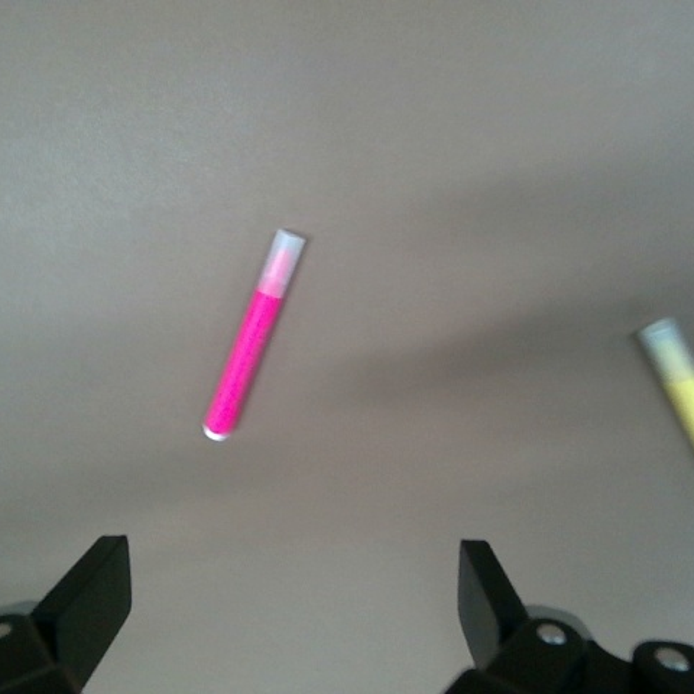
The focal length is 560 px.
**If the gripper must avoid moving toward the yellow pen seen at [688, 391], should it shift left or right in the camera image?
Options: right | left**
left

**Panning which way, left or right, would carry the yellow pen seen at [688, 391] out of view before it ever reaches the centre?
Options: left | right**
left

